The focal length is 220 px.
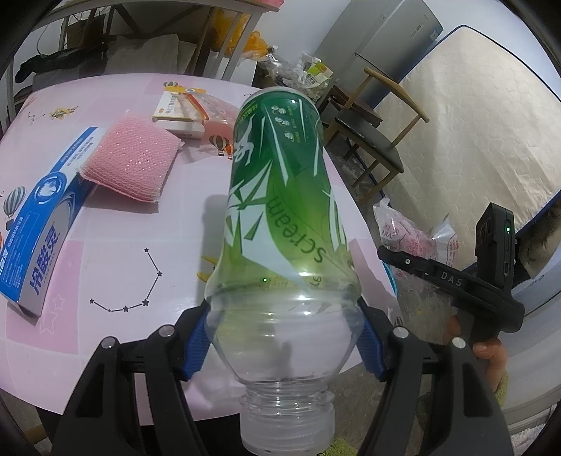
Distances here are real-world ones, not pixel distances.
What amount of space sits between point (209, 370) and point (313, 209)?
136mm

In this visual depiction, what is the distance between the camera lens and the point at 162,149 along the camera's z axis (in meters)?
0.17

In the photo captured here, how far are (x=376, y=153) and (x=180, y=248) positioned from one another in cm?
91.2

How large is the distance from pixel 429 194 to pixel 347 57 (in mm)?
1207

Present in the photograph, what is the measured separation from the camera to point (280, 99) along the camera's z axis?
0.13 metres

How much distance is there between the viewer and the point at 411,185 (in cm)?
127.3

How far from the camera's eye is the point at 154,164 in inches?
6.40

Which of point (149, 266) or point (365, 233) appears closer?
point (149, 266)

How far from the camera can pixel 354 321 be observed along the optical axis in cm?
7.9

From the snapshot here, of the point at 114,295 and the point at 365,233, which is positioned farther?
the point at 365,233

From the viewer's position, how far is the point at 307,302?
0.07 m

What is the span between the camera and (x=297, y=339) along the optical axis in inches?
2.71

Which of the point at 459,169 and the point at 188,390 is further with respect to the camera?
the point at 459,169

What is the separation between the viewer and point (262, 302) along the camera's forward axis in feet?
0.24

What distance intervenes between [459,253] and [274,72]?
1.73 metres

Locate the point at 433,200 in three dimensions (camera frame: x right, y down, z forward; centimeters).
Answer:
(99.8, -22.9, 114.0)

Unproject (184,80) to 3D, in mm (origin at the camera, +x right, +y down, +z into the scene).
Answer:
(-205, -331, 335)

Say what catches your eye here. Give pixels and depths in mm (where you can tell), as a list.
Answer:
- pink table [123, 263]: 142 mm
- pink sponge [132, 161]: 148 mm
- small orange-and-white box [179, 112]: 225 mm
- clear plastic bottle [281, 196]
- blue-and-white box [46, 225]
